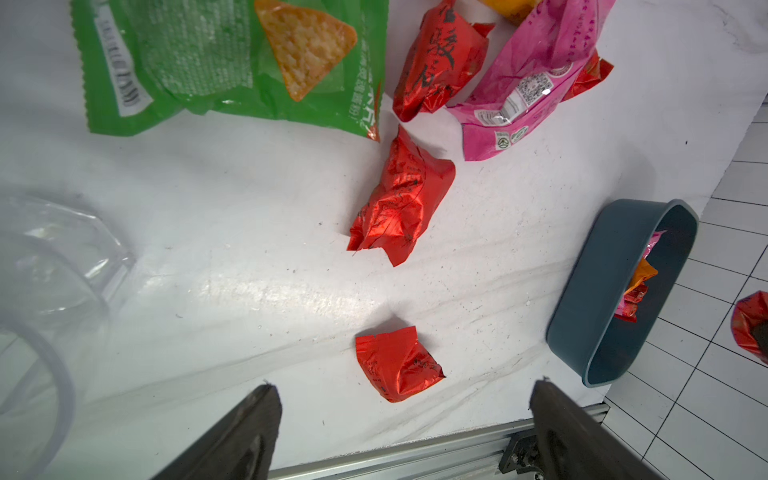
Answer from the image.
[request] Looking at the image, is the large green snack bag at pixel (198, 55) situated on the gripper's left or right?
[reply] left
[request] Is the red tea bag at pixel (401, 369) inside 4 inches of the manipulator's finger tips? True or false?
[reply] false
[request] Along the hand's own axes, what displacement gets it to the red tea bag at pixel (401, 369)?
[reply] 0.3 inches to the right, then 4.1 inches down, then 3.6 inches forward
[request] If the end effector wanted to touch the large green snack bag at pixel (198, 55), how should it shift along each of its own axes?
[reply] 3.1 inches to the left, then 4.0 inches up, then 2.6 inches forward
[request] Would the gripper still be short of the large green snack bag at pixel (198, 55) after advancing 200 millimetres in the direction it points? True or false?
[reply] false
